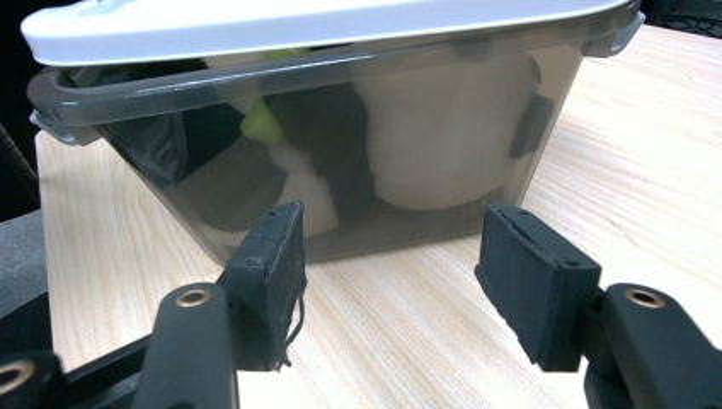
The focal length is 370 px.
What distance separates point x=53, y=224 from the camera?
Close to 28.0 cm.
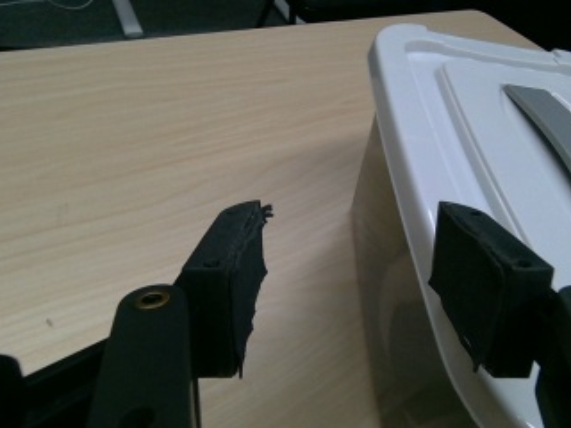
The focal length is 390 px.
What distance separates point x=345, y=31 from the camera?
Close to 52.1 cm.
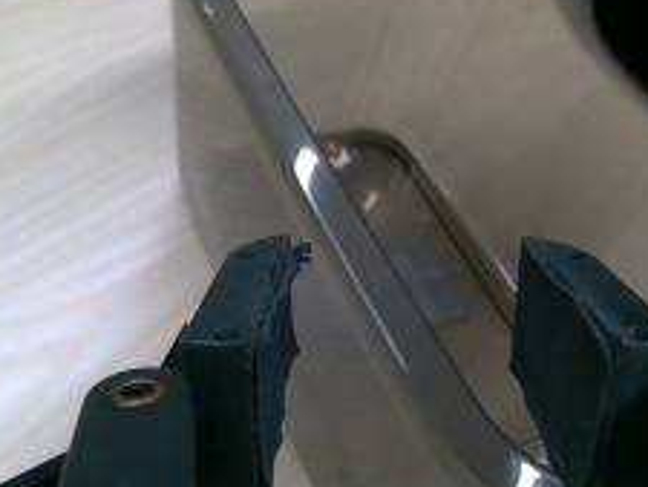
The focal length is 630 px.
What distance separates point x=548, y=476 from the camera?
Close to 9.1 cm.
